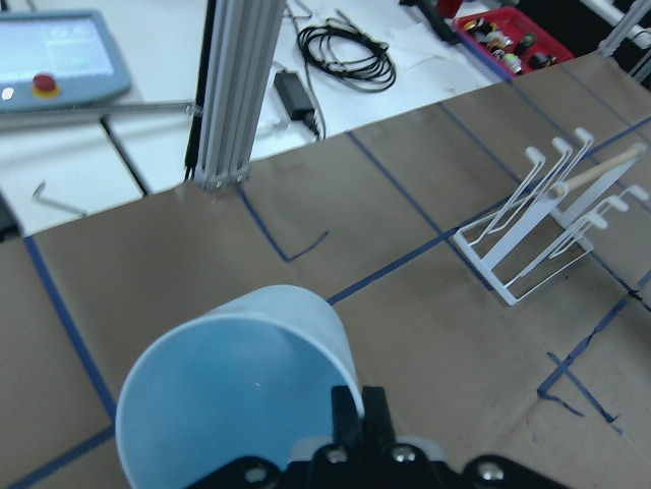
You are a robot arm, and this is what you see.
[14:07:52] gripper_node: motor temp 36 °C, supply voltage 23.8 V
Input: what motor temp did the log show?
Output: 36 °C
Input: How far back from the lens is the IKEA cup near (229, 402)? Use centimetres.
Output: 20.0cm
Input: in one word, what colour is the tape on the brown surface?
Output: blue
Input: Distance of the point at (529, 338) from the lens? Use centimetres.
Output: 64.3cm
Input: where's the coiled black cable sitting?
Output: on the white surface
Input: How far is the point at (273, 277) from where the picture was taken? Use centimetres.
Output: 57.8cm
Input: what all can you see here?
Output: a light blue cup, a white wire rack, a coiled black cable, a tablet-like controller with a red button, a metal post and a red bin of small items.
